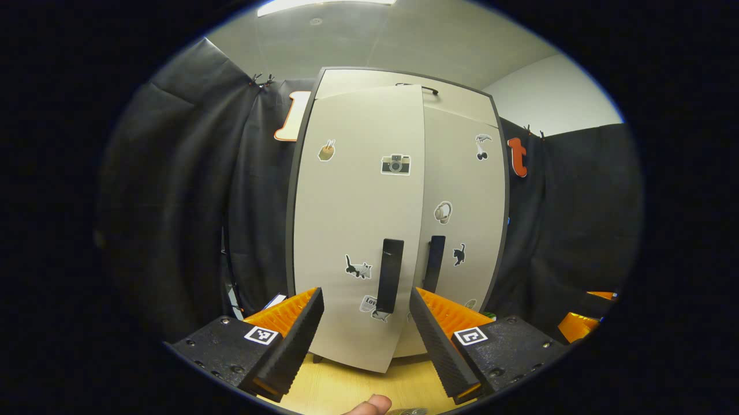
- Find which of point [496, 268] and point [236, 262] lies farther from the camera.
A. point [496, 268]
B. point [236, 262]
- B
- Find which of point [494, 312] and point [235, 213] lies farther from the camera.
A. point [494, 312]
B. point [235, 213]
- A
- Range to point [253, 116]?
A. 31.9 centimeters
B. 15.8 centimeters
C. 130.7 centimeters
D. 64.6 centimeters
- D
